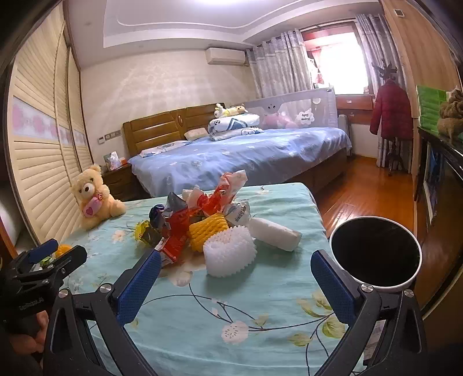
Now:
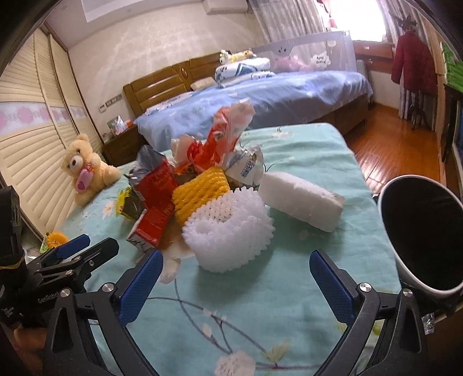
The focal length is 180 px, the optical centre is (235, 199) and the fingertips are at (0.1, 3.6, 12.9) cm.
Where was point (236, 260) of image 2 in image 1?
[233, 268]
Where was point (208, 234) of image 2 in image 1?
[220, 248]
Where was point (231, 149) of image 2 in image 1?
[229, 202]
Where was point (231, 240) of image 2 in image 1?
[232, 253]
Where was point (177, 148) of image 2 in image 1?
[189, 197]
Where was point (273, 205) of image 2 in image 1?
[256, 237]
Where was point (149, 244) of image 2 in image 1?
[170, 260]
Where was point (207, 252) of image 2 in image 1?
[218, 260]
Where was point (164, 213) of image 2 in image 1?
[180, 241]
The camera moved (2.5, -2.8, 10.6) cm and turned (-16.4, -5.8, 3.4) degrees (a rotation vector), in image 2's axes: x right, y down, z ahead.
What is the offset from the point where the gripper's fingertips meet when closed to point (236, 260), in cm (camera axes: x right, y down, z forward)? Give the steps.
Same point in image 1: (233, 268)
Lens distortion: small
With the camera's turn undone = (233, 268) rotated by (16.4, 5.8, -3.4) degrees = (253, 213)
Shift in y = 213 − 260 = -47 px
Pixels from centre = 213 − 199 = 14 px
Depth = (focal length × move down − pixels from centre × move ahead) / shift = (180 × (-2.8) − 14 × 10.6) / (-47) = (-504 − 148.4) / (-47) = -652.4 / (-47) = 13.9 cm
Right of the camera ≈ 0.1 cm
Down from the camera ≈ 5.0 cm
From the fingertips = (right, down, depth) − fingertips = (0.1, 5.0, 13.9) − (0.1, 3.6, 12.9) = (0.0, 1.4, 1.0) cm
Would the fingertips close on that exact spot? maybe
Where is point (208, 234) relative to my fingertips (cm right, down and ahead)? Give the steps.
Same point in image 1: (220, 248)
Lens distortion: too large to triangulate
Estimated depth ≈ 13.6 cm
Right of the camera = (x − centre x) × depth / focal length = (208 − 235) × 13.6 / 180 = -2.0 cm
Down from the camera = (y − centre y) × depth / focal length = (234 − 199) × 13.6 / 180 = 2.6 cm
From the fingertips = (right, down, depth) − fingertips = (-2.0, 2.6, 13.6) − (0.1, 3.6, 12.9) = (-2.1, -1.0, 0.7) cm
Would the fingertips close on that exact spot? maybe
